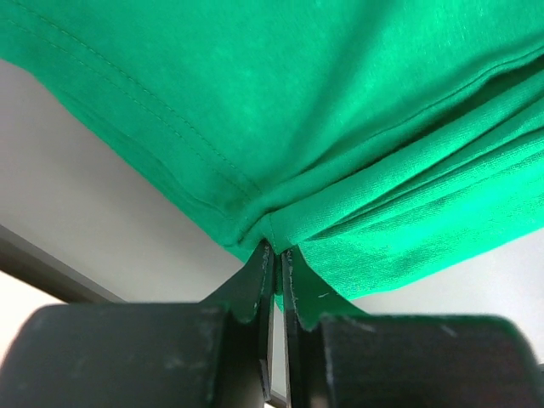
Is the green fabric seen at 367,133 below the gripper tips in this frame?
No.
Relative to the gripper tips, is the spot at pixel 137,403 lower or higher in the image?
Lower.
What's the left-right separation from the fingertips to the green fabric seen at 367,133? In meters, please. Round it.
0.03 meters right.
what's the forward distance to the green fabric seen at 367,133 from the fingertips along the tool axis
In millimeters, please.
20 millimeters.
